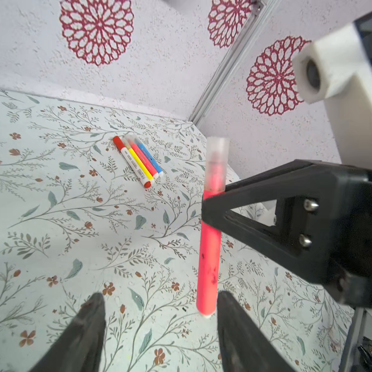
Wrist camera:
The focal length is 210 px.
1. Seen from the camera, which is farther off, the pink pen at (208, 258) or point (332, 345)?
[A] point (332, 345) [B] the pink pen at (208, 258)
A
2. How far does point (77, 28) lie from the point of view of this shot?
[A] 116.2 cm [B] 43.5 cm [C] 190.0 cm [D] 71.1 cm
B
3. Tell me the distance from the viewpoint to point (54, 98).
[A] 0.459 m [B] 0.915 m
A
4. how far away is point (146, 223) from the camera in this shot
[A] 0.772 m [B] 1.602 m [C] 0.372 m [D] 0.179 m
C
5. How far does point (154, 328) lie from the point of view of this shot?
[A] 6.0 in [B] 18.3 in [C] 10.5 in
C
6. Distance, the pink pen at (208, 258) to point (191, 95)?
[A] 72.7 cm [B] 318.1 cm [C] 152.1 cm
A
